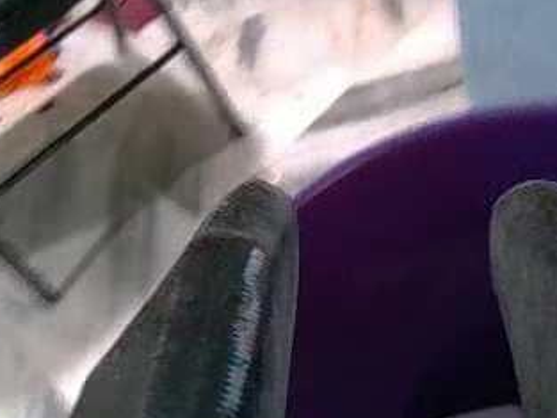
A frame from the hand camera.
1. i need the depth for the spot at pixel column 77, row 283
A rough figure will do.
110 cm
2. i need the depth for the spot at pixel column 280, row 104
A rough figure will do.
120 cm
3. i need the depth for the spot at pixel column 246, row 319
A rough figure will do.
7 cm
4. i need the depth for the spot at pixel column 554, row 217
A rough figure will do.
8 cm
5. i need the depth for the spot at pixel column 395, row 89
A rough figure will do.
114 cm
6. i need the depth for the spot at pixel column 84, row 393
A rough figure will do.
7 cm
